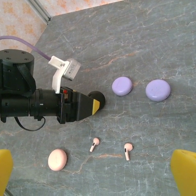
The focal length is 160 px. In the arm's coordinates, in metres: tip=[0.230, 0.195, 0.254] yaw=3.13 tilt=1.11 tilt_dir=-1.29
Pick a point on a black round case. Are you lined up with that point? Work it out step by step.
Black round case: at (97, 98)
Spot straight below the gripper: (160, 184)
Error right in the picture ≈ -0.098 m
Error up in the picture ≈ 0.185 m
Picture right, in the arm's axes = (cos(yaw), sin(yaw)) = (cos(3.13), sin(3.13)) = (-1.000, 0.012)
Picture up, in the arm's axes = (-sin(yaw), cos(yaw)) = (-0.012, -1.000)
Move = error right · picture right + error up · picture up = -0.098 · (-1.000, 0.012) + 0.185 · (-0.012, -1.000) = (0.096, -0.186) m
Goal = tip + move = (0.230, 0.195) + (0.096, -0.186) = (0.326, 0.009) m
Distance to move = √(0.096² + (-0.186)²) = 0.209 m
Lined up (within 0.02 m)? 0.209 ≥ 0.02, so no
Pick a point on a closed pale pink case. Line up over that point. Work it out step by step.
Closed pale pink case: at (57, 159)
Spot straight below the gripper: (160, 184)
Error right in the picture ≈ -0.214 m
Error up in the picture ≈ 0.059 m
Picture right, in the arm's axes = (cos(yaw), sin(yaw)) = (cos(3.13), sin(3.13)) = (-1.000, 0.012)
Picture up, in the arm's axes = (-sin(yaw), cos(yaw)) = (-0.012, -1.000)
Move = error right · picture right + error up · picture up = -0.214 · (-1.000, 0.012) + 0.059 · (-0.012, -1.000) = (0.213, -0.062) m
Goal = tip + move = (0.230, 0.195) + (0.213, -0.062) = (0.443, 0.133) m
Distance to move = √(0.213² + (-0.062)²) = 0.222 m
Lined up to begin with (within 0.02 m)? 0.222 ≥ 0.02, so no
